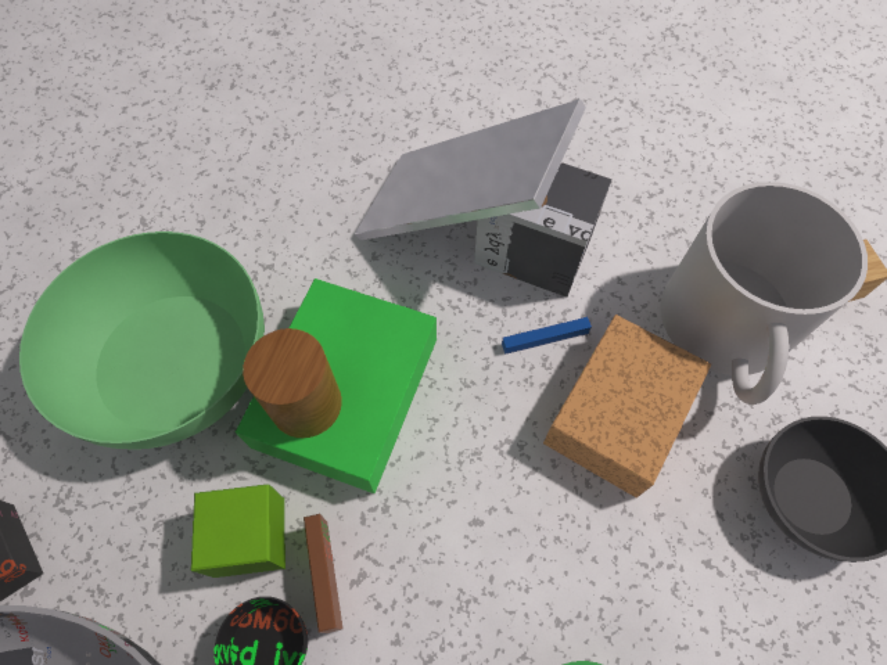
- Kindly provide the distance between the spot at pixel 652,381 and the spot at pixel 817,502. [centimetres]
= 12.5
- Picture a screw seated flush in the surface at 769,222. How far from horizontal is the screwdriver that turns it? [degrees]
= 0
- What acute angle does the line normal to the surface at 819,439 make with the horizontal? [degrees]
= 38
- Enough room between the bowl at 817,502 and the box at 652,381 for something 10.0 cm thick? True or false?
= false
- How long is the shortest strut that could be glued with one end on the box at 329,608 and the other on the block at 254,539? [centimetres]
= 1.6
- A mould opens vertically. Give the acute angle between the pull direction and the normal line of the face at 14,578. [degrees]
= 89
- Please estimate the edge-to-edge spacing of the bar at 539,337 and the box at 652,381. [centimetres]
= 1.0
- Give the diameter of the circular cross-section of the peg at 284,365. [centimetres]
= 4.3
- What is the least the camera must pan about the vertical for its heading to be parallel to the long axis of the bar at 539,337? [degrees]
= 75
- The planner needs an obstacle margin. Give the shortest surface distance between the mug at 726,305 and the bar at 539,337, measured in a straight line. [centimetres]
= 5.3
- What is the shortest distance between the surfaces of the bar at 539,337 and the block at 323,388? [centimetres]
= 4.4
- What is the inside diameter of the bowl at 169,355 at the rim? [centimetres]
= 13.9
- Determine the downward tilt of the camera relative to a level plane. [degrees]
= 64
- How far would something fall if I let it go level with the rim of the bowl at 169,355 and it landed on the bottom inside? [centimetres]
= 4.7
